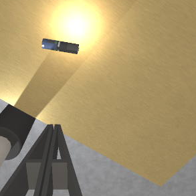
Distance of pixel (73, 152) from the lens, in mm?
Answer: 1588 mm
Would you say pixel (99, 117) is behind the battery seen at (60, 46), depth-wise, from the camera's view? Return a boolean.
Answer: true
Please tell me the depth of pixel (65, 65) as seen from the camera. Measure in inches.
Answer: 12.4 in
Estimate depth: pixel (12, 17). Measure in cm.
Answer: 26.6 cm
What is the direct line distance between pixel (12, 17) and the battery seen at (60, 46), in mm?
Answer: 101 mm
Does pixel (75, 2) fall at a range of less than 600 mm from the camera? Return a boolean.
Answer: true
